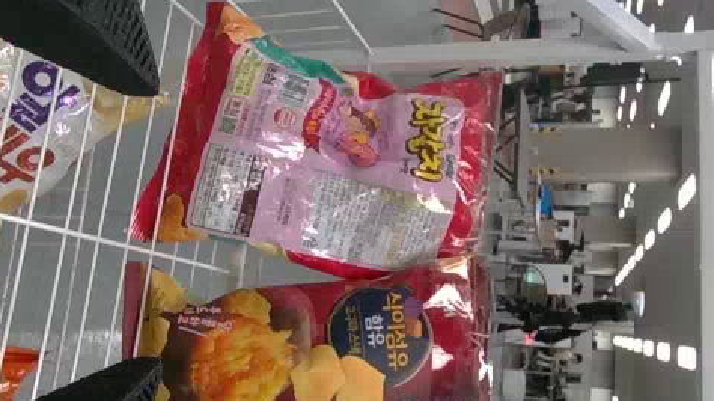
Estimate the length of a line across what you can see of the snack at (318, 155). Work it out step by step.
True size ~ 21.9 cm
Edges: (178, 120), (483, 197)
Size in the image = sqrt((483 - 178)**2 + (197 - 120)**2) = 315 px
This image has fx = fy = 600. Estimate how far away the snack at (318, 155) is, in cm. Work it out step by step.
Depth = focal length * true size / size in the image = 600 * 21.9 / 315 = 41.7 cm
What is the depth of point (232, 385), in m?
0.354
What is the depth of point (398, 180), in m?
0.406
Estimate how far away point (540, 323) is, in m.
4.243
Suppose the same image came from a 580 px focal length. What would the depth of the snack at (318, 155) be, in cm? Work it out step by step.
Depth = focal length * true size / size in the image = 580 * 21.9 / 315 = 40.3 cm
